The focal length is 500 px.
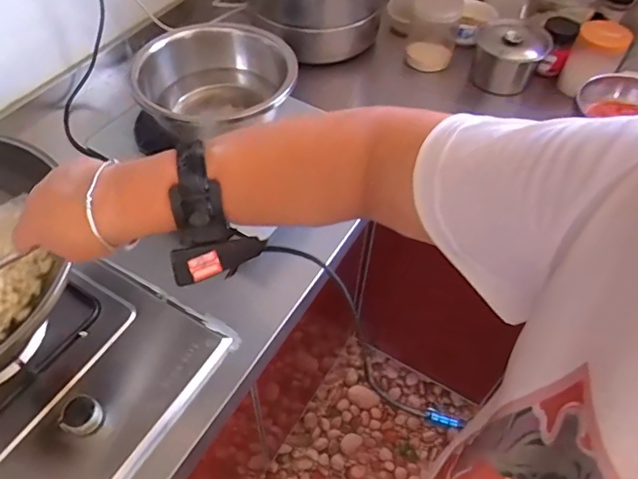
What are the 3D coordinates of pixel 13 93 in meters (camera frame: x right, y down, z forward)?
(-0.637, -0.304, 1.020)

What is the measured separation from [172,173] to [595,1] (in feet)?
3.715

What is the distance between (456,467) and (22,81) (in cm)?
110.3

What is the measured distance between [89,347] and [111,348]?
0.028 metres

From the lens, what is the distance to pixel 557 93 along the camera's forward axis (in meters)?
1.030

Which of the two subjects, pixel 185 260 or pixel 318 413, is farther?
pixel 318 413

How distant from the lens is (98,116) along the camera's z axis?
1.007 metres

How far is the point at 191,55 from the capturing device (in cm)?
75.7

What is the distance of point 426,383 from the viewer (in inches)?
58.41

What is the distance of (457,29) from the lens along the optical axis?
1068 millimetres

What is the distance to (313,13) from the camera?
982 millimetres

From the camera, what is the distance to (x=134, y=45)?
1010 millimetres

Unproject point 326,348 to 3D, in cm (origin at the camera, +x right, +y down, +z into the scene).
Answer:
(2.1, 33.7, 154.7)

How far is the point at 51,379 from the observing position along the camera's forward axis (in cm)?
58.0

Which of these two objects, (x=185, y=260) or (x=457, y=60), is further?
(x=457, y=60)

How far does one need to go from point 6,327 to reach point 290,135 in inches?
16.17

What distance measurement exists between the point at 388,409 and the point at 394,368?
12.1 centimetres

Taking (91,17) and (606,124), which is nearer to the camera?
(606,124)

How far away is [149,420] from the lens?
0.560 meters

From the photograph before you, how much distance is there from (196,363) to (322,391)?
926 mm

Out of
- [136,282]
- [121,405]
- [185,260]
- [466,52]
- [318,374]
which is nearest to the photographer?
[185,260]

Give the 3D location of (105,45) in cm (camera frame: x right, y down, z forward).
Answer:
(-43.1, -39.1, 99.7)

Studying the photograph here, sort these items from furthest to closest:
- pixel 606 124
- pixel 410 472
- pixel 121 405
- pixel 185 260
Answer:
pixel 410 472, pixel 121 405, pixel 185 260, pixel 606 124
